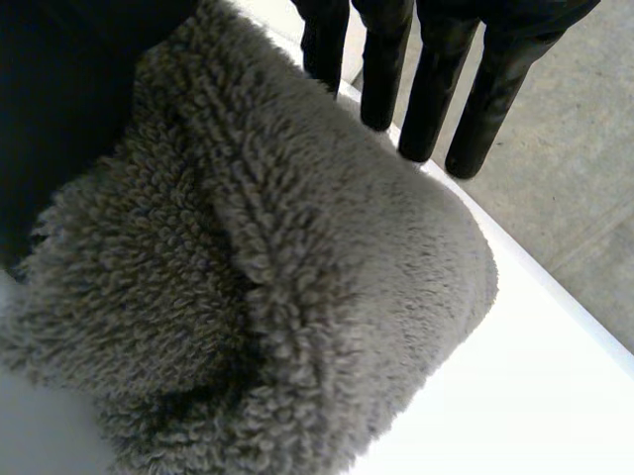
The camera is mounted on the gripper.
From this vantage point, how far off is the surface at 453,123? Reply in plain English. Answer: The camera is 741 mm from the surface at 453,123.
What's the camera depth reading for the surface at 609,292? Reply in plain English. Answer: About 563 mm.
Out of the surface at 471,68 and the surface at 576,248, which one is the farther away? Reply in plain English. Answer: I'd go with the surface at 471,68.
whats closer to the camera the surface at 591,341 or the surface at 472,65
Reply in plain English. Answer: The surface at 591,341 is closer.
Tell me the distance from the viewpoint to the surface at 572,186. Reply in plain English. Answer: It's about 604 mm away.
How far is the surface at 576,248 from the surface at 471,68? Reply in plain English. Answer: Close to 368 mm.
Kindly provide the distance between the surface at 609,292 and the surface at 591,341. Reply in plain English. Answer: roughly 191 mm
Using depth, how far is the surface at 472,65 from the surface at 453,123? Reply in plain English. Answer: Somewhere around 106 mm.
